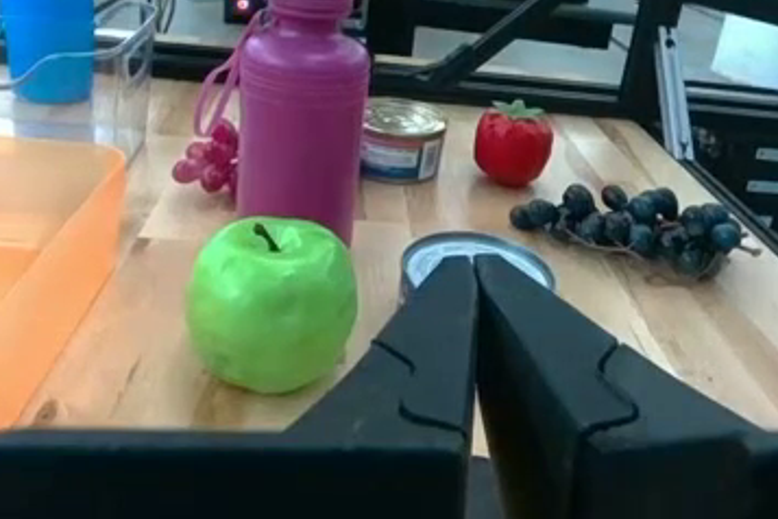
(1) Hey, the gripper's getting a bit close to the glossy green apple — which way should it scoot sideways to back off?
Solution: Right.
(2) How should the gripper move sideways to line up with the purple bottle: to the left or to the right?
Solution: Left.
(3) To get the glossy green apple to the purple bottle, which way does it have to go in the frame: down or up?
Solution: Up.
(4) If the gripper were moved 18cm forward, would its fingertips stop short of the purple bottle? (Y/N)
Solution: Y.
